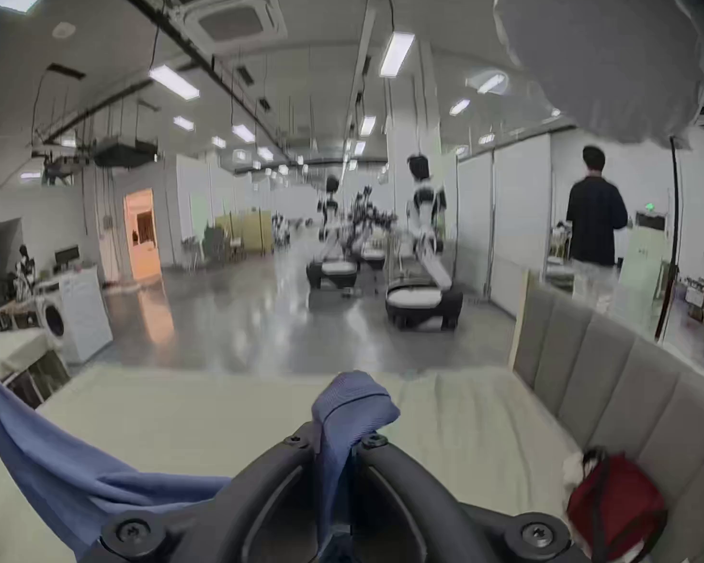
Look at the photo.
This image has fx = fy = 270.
Range to the spot at 130,321? (in m) Reply in plain English. It's 2.85 m away.
Range to the spot at 466,333? (in m) Reply in plain English. It's 2.29 m away.
Range to the spot at 240,253? (in m) Reply in plain English. It's 7.37 m away.
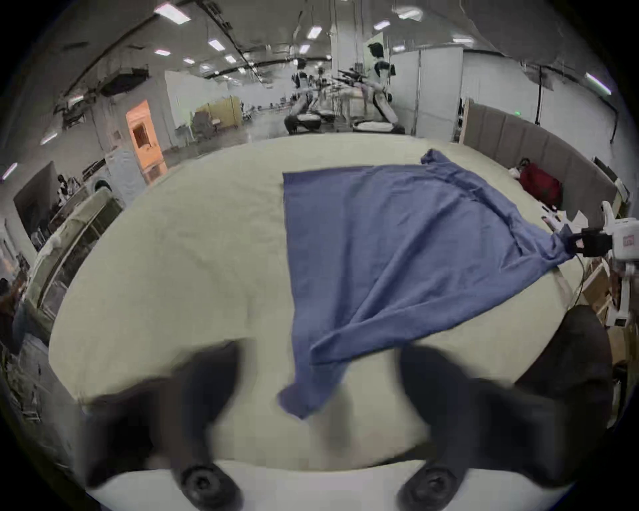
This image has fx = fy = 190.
Range to the spot at 381,132? (in m) Reply in plain English. It's 2.06 m away.
Range to the spot at 442,340? (in m) Reply in plain English. It's 0.16 m away.
Range to the spot at 339,336? (in m) Reply in plain English. It's 0.17 m away.
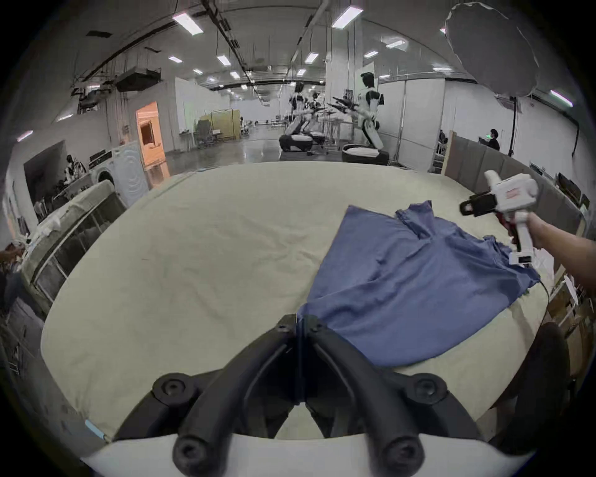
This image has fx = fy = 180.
Range to the spot at 272,158? (in m) Reply in plain English. It's 3.16 m away.
Range to the spot at 180,299? (in m) Reply in plain English. It's 0.24 m away.
Range to the spot at 175,316? (in m) Reply in plain English. It's 0.21 m away.
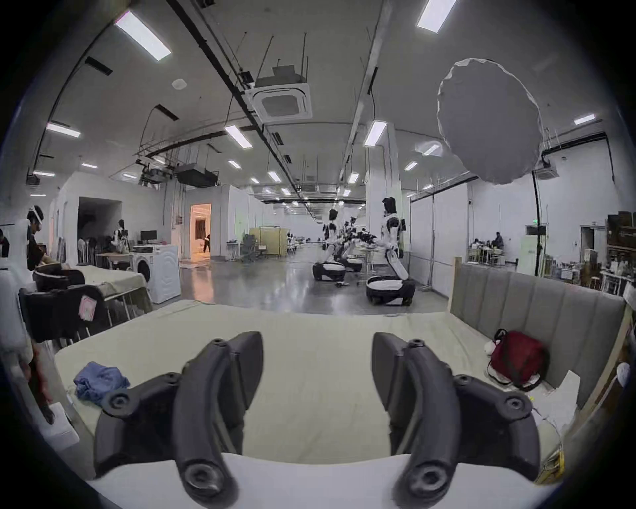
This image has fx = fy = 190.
Range to the spot at 259,173? (in m) Reply in plain English. It's 8.17 m away.
Range to the spot at 188,141? (in m) Reply in plain English. It's 3.76 m away.
Range to the spot at 168,348? (in m) Reply in plain English. It's 0.59 m away.
